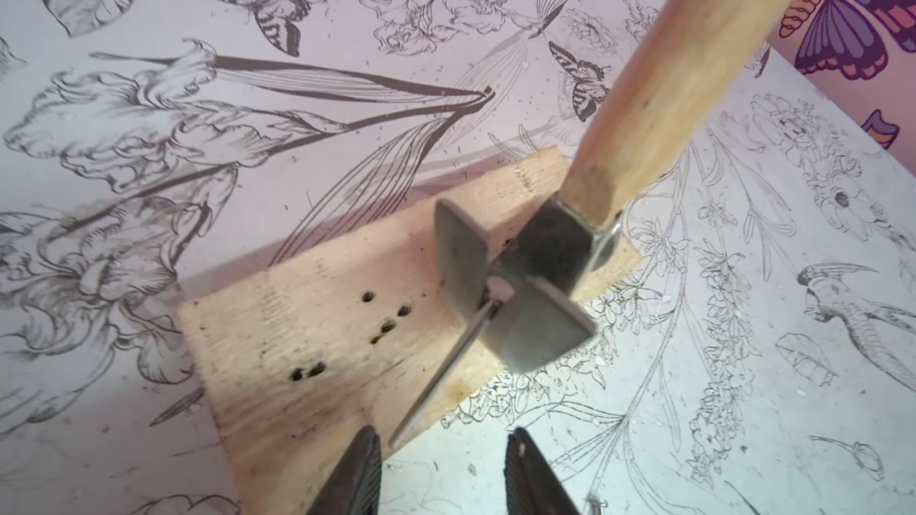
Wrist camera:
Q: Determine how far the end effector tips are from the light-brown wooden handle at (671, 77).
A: 98 millimetres
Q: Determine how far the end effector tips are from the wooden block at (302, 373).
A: 63 millimetres
